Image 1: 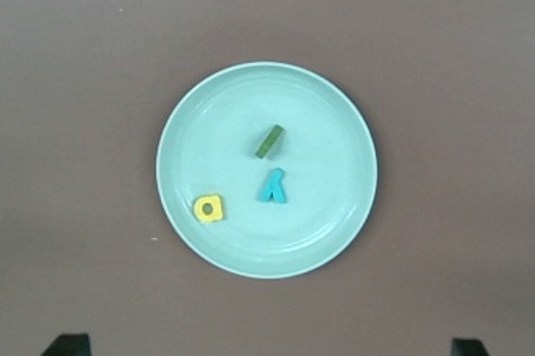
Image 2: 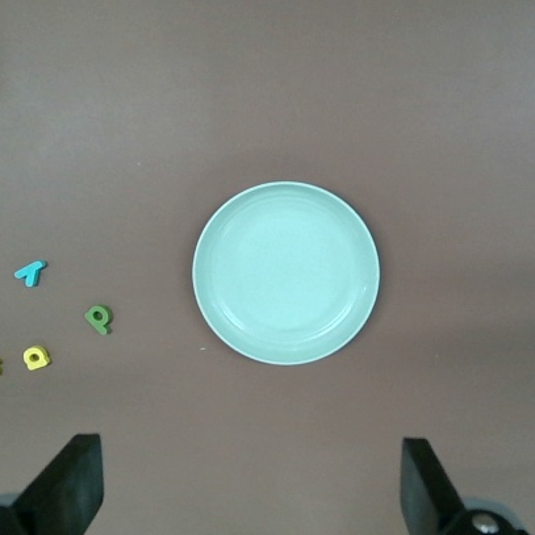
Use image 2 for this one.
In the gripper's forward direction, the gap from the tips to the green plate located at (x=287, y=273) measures 0.40 m.
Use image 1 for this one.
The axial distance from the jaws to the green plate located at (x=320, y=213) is 0.40 m.
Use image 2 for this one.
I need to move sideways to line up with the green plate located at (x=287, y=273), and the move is 0.01 m right.
